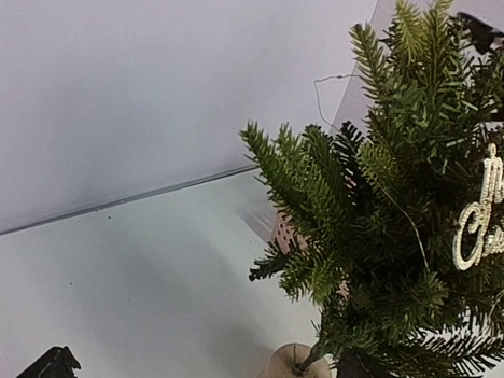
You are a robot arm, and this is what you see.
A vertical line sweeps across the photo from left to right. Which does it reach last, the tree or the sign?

the sign

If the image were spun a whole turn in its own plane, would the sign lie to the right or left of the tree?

right

